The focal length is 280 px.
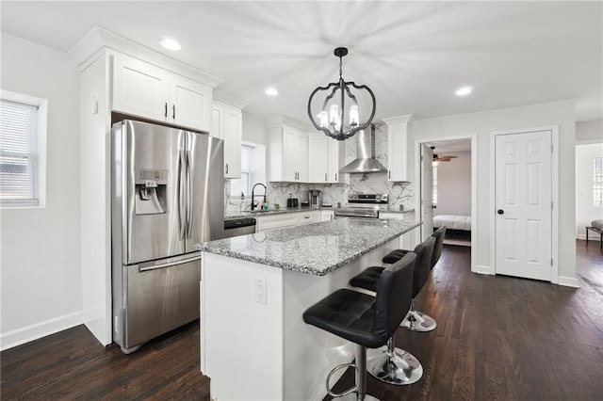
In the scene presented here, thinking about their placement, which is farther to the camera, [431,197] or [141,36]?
[431,197]

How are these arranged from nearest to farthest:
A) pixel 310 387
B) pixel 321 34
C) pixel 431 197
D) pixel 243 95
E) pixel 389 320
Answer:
pixel 389 320 < pixel 310 387 < pixel 321 34 < pixel 243 95 < pixel 431 197

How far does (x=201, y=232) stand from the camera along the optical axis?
2.66 meters

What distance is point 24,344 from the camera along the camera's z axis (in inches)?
90.1

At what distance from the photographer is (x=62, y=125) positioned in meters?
2.54

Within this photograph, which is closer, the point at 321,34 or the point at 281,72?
the point at 321,34

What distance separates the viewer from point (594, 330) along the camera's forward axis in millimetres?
2527

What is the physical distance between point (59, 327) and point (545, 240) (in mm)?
5824

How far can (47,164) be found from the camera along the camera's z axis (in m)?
2.46

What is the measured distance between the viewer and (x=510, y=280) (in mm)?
3988

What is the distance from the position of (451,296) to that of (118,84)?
409cm

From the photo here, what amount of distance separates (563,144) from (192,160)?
4737 mm

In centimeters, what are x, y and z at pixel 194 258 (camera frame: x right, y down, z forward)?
(-100, 54, 260)

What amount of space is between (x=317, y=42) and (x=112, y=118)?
73.3 inches

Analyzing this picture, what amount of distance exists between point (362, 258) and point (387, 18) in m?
1.80

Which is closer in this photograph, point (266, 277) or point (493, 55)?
point (266, 277)

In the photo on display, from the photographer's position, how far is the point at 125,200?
7.10ft

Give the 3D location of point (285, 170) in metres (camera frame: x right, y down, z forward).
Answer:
(-0.28, -0.51, 4.75)

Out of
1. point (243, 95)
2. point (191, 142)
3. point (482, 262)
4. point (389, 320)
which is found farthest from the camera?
point (482, 262)

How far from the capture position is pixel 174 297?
246 centimetres

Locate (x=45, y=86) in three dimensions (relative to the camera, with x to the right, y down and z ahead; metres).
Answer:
(-2.24, -1.00, 2.43)

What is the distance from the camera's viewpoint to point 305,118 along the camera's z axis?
4.74 m

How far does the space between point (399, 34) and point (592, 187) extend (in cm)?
783
